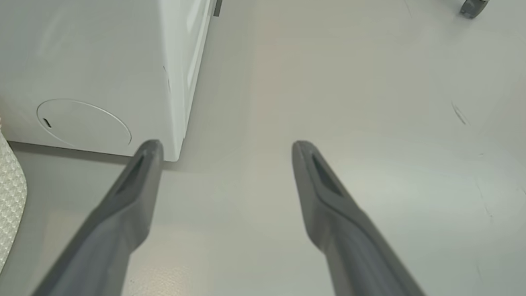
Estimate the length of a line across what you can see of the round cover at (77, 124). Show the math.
Physical size: about 10.6 cm
Edges: (37, 116), (131, 135)
Size in pixels = sqrt((131 - 37)^2 + (135 - 116)^2) = 96 px
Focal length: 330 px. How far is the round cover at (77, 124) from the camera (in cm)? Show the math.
Distance from the camera = focal length * physical size / size in pixels = 330 * 10.6 / 96 = 36.4 cm
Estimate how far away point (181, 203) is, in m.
0.425
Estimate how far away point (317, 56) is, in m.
0.624
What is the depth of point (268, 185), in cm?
44.9
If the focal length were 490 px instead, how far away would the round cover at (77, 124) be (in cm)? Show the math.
Distance from the camera = focal length * physical size / size in pixels = 490 * 10.6 / 96 = 54.1 cm
